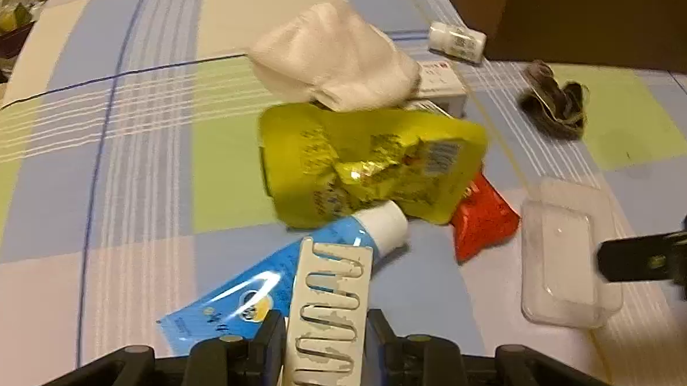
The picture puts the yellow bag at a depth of 8 inches.
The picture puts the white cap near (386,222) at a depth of 9 inches.
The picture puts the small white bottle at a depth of 13 inches.
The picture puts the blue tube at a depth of 9 inches.
